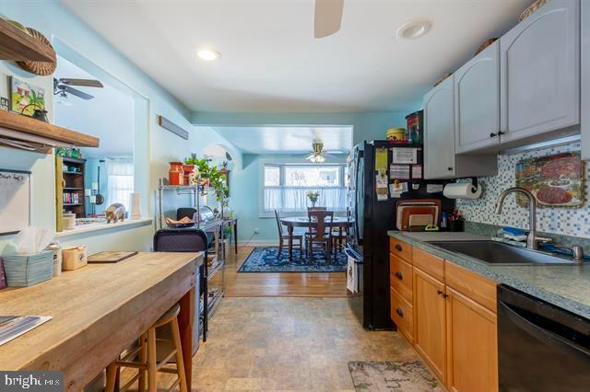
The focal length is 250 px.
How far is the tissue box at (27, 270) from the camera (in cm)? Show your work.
Opposite edges: (4, 272), (53, 266)
Real size ≈ 21.2 cm
Apparent size = √((53 − 4)² + (272 − 266)²) = 49 px
Distance from the camera = focal length × real size / apparent size = 250 × 21.2 / 49 = 108.2 cm
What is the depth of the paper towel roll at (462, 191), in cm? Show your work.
Opposite edges: (442, 190), (482, 191)
Real size ≈ 31.0 cm
Apparent size = √((482 − 442)² + (191 − 190)²) = 40 px
Distance from the camera = focal length × real size / apparent size = 250 × 31.0 / 40 = 193.8 cm
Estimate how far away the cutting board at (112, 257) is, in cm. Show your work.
Opposite edges: (88, 256), (133, 256)
Real size ≈ 27.7 cm
Apparent size = 133 − 88 = 45 px
Distance from the camera = focal length × real size / apparent size = 250 × 27.7 / 45 = 153.9 cm
